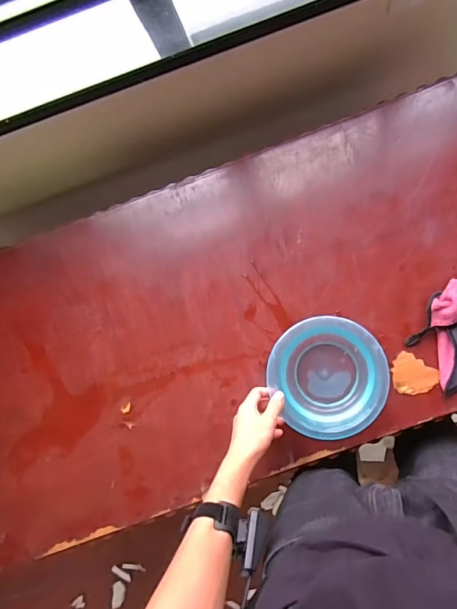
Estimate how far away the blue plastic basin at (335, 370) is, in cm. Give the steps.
Edges: (327, 315), (327, 441)
Physical size ≈ 22.0 cm
Size in pixels = 441 - 315 = 126 px
Focal length ≈ 420 px
Depth = focal length × physical size / size in pixels = 420 × 22.0 / 126 = 73.3 cm
